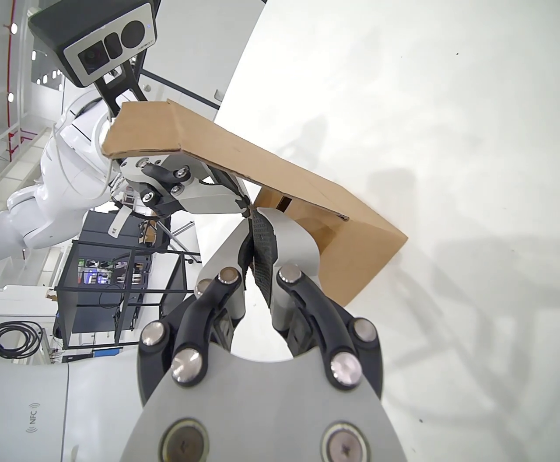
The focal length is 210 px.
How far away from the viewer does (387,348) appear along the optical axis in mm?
144

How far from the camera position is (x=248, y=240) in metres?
0.112

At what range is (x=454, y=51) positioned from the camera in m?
0.138

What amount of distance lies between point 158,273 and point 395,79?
371.4cm

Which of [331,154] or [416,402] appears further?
[331,154]

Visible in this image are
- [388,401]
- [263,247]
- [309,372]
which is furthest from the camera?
[388,401]

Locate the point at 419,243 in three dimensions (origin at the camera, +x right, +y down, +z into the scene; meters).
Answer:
(0.101, 0.016, 0.141)

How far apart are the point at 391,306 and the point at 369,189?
9.5 centimetres

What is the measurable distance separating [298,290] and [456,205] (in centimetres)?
12.4

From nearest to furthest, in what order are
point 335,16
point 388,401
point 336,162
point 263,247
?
point 263,247, point 388,401, point 336,162, point 335,16

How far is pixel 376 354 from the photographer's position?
0.063 m

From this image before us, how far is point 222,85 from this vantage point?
71.1cm

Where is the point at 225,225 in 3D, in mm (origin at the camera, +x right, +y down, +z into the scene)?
(-93, 10, 403)

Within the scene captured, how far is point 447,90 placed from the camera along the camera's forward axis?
0.139 meters

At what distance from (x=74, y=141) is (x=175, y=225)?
3083 millimetres

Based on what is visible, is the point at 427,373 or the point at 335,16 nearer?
the point at 427,373

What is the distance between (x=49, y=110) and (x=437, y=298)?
7.341 metres

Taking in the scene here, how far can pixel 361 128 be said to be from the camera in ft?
0.640

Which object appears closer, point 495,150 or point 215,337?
point 215,337

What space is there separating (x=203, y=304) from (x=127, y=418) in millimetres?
400

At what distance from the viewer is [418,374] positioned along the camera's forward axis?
12.5cm

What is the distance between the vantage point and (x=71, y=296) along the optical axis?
123.6 cm

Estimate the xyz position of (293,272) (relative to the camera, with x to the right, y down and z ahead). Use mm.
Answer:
(8, 20, 82)
